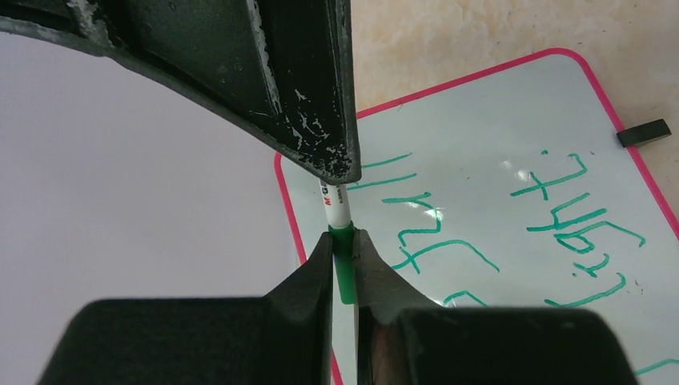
Tell me how far into the scene the spot at (31, 196) sits, measured from the camera. (in centimeters) 50.0
Check: the spot at (529, 265) nearer than 20 cm to camera? No
Pick the farther one: the spot at (511, 90) or the spot at (58, 185). spot at (58, 185)
